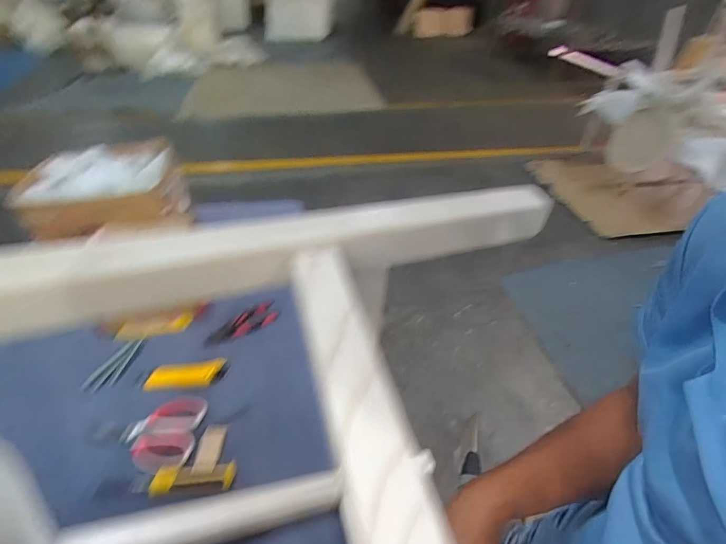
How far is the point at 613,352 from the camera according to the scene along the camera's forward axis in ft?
5.720

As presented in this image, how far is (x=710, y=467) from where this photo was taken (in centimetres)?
18.4

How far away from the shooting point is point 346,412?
0.554 ft

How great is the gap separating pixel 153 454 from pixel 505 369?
1384 mm

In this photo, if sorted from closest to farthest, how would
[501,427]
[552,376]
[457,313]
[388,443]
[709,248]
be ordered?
[388,443] → [709,248] → [501,427] → [552,376] → [457,313]

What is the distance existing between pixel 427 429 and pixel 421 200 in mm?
1277

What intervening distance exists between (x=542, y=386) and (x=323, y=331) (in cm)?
162.0

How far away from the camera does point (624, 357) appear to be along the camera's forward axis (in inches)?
67.15

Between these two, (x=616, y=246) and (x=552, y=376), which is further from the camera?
(x=616, y=246)

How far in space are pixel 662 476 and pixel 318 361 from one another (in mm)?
236

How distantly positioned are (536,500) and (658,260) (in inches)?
93.41

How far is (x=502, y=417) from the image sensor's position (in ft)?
4.760

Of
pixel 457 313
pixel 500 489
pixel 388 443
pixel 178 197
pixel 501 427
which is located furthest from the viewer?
pixel 457 313

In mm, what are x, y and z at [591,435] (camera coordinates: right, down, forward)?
(227, 162, 377)

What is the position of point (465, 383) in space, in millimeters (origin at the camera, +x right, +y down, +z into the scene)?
(419, 455, 1551)

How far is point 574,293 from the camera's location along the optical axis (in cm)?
194.8

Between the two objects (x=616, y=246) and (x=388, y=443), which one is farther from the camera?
(x=616, y=246)

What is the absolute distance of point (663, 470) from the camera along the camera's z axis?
0.797ft

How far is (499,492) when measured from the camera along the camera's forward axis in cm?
35.9

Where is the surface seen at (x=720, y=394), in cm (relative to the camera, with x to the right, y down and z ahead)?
(17.8, 6.1, 18.9)

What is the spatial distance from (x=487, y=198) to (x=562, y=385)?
1.566 metres

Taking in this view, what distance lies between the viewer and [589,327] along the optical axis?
1846mm

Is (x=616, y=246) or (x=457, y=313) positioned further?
(x=616, y=246)
